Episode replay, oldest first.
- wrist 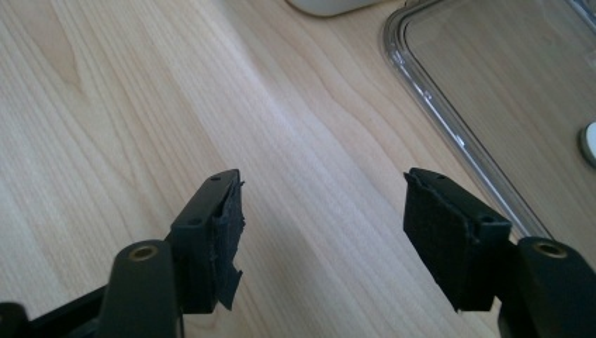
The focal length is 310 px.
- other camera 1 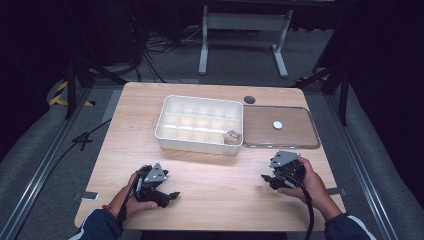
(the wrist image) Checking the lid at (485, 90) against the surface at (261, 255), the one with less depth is the surface at (261, 255).
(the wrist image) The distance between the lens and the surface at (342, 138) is 16.3cm.
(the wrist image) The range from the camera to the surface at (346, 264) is 14.4cm.
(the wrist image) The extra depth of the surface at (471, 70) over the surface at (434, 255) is 12.0cm.
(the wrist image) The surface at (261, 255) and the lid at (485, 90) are 18.0cm apart.
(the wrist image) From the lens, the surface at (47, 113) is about 13.0cm away.
